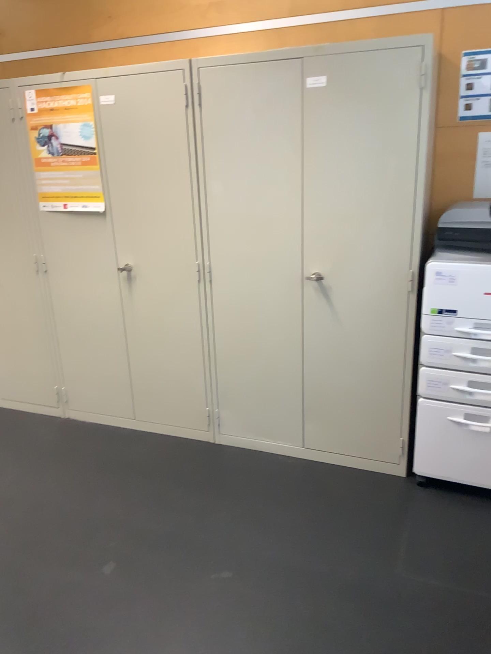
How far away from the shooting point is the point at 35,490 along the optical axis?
258 centimetres

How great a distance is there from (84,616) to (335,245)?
5.65 feet

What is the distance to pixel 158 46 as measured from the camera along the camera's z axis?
293 cm

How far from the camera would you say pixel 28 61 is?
10.6ft

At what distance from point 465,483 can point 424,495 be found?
0.19 meters

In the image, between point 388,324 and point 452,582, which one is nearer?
point 452,582

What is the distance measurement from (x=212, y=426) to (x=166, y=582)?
3.32 ft

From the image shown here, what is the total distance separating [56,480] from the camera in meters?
2.65

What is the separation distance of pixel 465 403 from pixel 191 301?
1352 mm

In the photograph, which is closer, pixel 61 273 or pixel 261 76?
pixel 261 76

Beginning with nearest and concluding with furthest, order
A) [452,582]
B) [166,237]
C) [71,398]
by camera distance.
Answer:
[452,582] < [166,237] < [71,398]

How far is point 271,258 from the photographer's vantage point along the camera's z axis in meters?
2.52

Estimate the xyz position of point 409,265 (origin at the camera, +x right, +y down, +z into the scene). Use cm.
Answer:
(69, -23, 230)

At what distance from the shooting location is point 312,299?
2500 mm

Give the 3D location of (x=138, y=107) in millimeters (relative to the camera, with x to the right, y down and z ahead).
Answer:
(-495, -991, 2535)

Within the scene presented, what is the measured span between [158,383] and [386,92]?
181cm

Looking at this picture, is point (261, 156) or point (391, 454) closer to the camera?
point (261, 156)

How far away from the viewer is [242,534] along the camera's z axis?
2236mm

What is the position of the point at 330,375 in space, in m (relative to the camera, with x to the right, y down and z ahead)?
(0.41, 0.26, 2.58)

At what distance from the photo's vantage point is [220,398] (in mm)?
2855

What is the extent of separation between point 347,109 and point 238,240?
2.44 feet

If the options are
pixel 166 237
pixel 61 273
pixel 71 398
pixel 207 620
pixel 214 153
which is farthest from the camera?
pixel 71 398

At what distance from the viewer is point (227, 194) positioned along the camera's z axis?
2500mm
